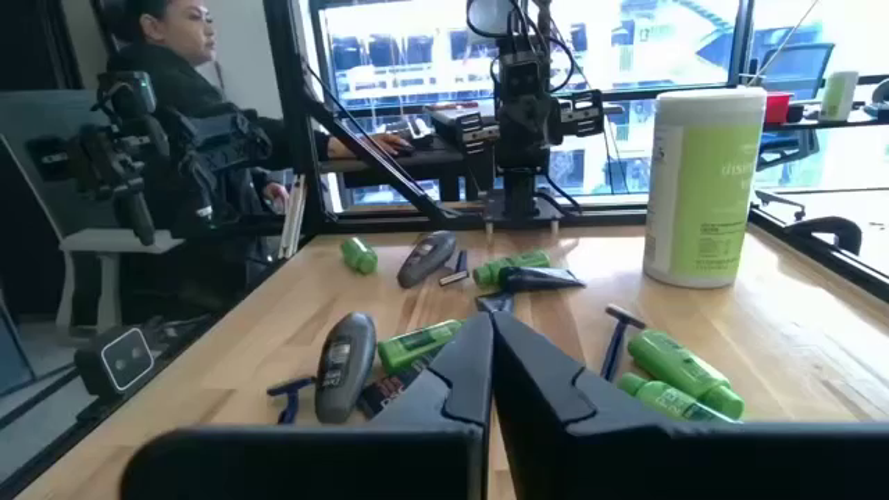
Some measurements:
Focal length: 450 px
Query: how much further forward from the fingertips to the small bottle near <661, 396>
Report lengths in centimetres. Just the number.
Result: 16.1
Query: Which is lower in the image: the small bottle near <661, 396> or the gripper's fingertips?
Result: the small bottle near <661, 396>
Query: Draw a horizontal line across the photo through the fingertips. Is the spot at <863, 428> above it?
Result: no
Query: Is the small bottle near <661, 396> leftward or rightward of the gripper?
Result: right
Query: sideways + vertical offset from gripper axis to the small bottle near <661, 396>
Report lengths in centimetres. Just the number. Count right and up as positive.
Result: [13.5, -15.1]
